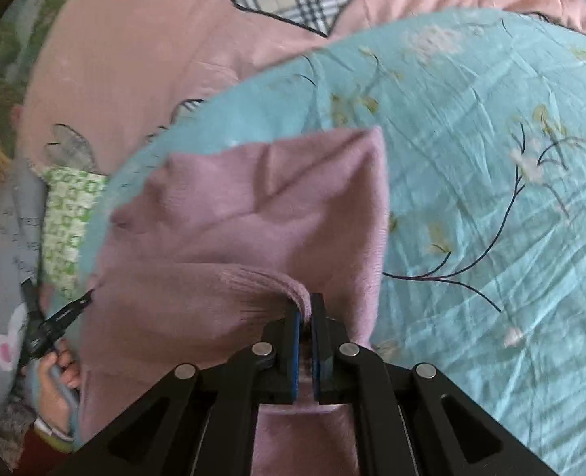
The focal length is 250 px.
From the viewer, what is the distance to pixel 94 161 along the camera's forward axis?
0.423 meters

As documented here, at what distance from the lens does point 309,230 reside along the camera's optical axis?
16.6 cm

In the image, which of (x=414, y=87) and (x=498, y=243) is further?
(x=414, y=87)

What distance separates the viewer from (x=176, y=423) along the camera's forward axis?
0.044 metres

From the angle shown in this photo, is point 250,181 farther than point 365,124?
Yes

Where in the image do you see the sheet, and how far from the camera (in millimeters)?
(486,212), 116 millimeters

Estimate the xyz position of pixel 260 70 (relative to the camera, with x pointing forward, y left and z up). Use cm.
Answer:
(29.3, 4.9, 23.8)

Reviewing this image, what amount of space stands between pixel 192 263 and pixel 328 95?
20.0 cm

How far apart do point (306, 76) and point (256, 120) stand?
0.253 feet

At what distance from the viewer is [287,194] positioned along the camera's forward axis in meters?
0.183

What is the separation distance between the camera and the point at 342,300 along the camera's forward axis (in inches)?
4.75

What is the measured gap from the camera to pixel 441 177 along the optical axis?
139 millimetres

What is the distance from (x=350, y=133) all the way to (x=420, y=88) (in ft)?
0.259

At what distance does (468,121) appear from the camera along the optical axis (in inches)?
5.21

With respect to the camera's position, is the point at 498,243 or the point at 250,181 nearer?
the point at 498,243

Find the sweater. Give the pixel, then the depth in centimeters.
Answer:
(264, 212), 19.1 centimeters

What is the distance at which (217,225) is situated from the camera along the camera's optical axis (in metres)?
0.205

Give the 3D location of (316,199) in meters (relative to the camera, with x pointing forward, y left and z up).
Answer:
(0.170, -0.016, 0.027)

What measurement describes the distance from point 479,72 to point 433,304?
201 millimetres
